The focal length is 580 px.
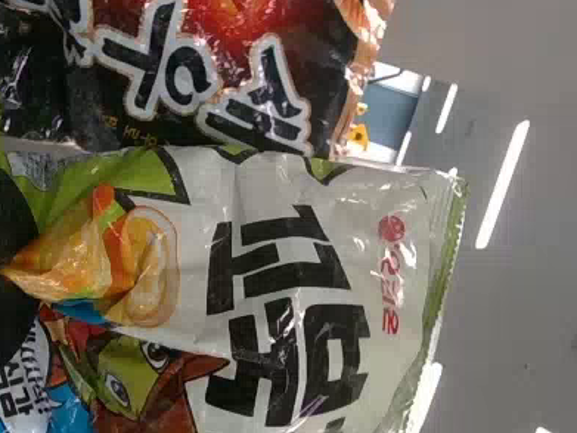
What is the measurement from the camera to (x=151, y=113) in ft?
0.707

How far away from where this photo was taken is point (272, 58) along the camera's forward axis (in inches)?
8.53

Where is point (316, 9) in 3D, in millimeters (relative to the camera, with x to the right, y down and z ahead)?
(10, -75, 219)

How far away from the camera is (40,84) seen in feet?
0.699

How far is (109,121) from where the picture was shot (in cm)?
21.8

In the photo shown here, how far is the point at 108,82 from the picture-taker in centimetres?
21.1

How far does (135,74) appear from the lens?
0.686 feet

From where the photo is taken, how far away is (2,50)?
0.676ft

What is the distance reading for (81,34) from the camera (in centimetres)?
20.3

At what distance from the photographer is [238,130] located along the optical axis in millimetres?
220

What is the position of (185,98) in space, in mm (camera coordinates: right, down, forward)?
(-38, -43, 214)
